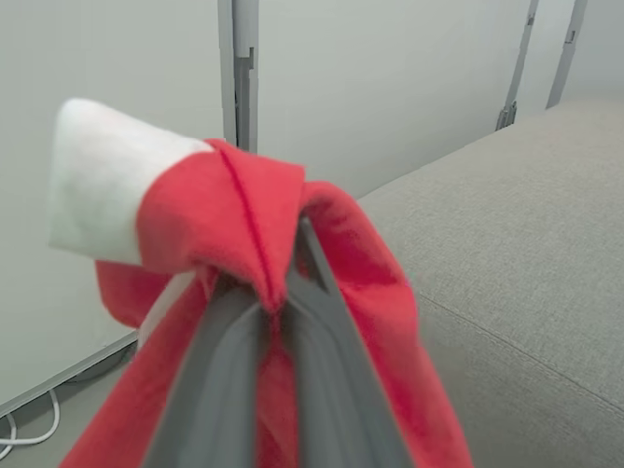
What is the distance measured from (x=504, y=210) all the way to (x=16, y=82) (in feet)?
1.91

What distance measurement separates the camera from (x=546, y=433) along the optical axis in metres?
0.39

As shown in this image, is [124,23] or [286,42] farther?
[286,42]

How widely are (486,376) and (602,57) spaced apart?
1.26 metres

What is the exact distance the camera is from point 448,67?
45.19 inches

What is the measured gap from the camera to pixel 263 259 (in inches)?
3.09

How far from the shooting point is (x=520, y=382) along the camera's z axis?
40.0 cm

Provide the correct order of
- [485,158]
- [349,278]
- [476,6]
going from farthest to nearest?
[476,6] > [485,158] > [349,278]

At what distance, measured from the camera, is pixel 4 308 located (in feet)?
1.87

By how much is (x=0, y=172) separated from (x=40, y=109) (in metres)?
0.09

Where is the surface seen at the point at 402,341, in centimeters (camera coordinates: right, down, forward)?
(2.1, 2.5, 11.0)

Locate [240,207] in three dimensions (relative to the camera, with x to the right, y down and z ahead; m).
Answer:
(-0.014, -0.005, 0.086)

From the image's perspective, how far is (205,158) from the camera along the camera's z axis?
0.09 m

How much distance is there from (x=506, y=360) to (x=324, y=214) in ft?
1.19

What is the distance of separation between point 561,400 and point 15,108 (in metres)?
0.61

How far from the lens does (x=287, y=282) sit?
79 mm

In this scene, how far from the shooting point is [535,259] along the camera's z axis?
471 millimetres

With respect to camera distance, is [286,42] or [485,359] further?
[286,42]

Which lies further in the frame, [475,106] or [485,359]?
[475,106]

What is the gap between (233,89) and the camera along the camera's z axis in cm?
70.3

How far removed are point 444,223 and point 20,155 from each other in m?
0.51

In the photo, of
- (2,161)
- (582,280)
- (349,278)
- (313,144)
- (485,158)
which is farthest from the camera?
(313,144)

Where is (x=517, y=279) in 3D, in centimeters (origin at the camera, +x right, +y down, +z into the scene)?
(19.7, 4.2, 45.2)
